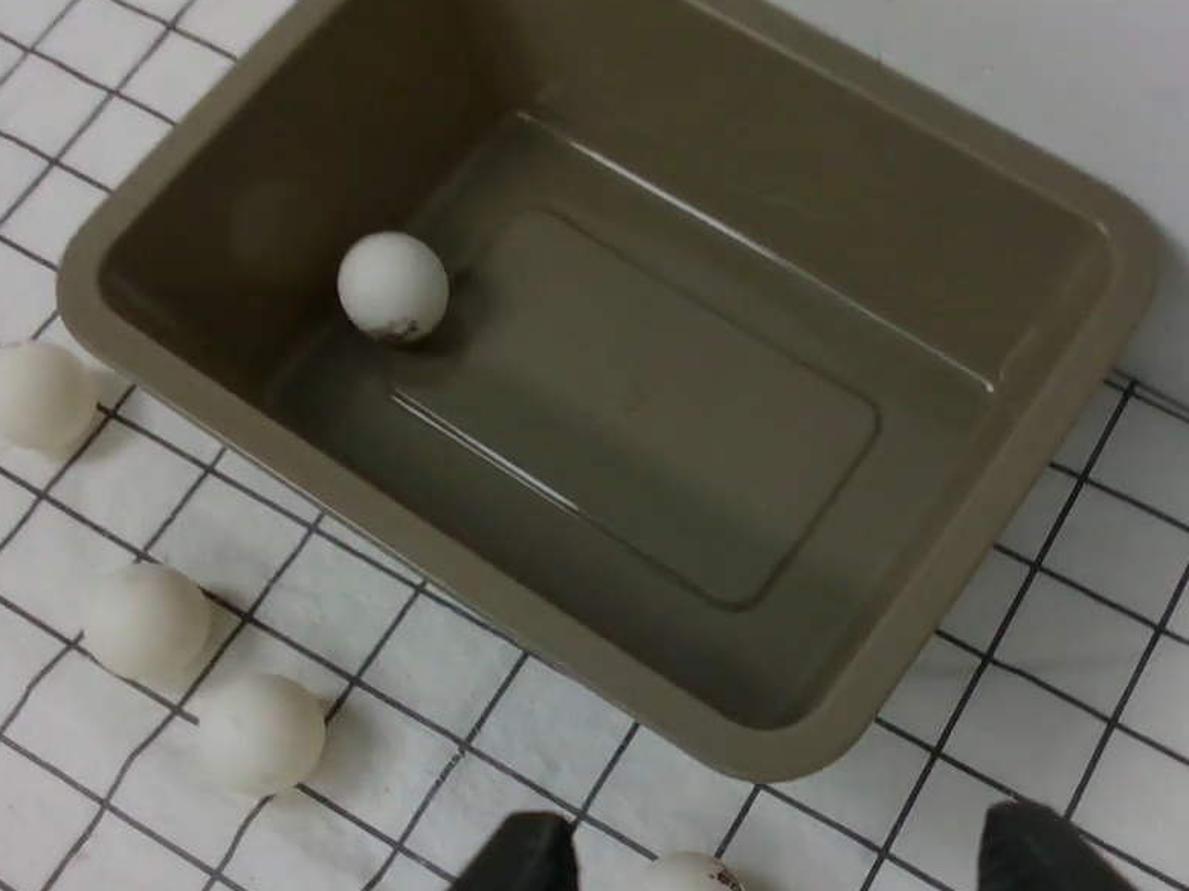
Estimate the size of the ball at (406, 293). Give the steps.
Real size ≈ 4.1 cm
Edge pixels: (342, 261), (444, 312)
Apparent size = √((444 - 342)² + (312 - 261)²) = 114 px
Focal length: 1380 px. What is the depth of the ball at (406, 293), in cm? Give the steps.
Depth = focal length · real size / apparent size = 1380 · 4.1 / 114 = 49.6 cm
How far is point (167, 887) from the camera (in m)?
0.464
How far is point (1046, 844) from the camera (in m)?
0.106
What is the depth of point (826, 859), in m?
0.460
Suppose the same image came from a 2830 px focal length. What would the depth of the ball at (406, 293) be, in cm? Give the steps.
Depth = focal length · real size / apparent size = 2830 · 4.1 / 114 = 101.8 cm
